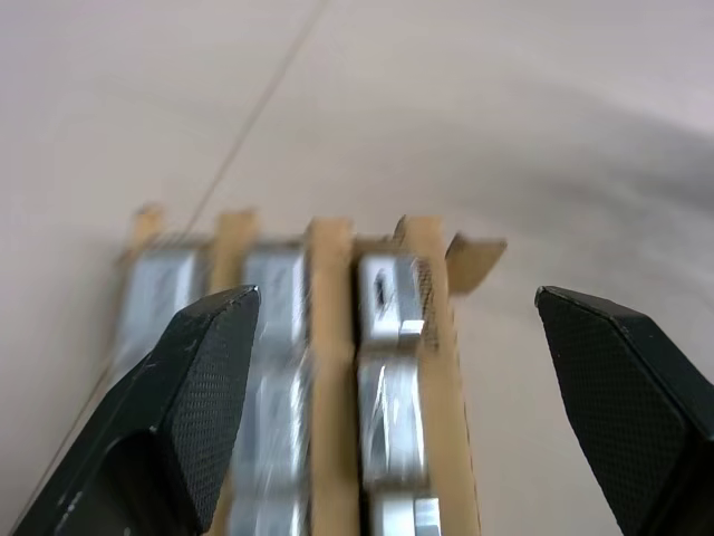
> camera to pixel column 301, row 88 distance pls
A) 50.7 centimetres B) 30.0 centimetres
B
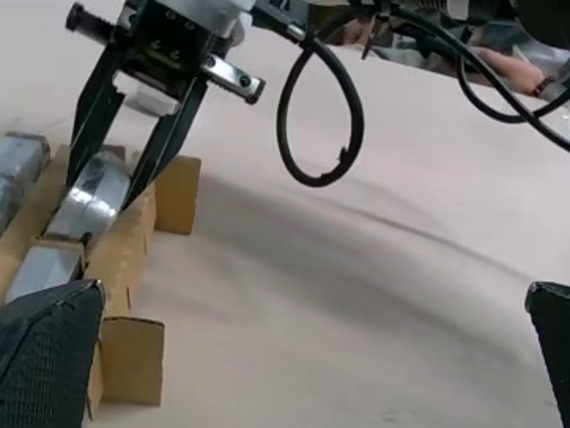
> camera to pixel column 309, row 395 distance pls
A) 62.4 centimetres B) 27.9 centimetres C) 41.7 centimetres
B
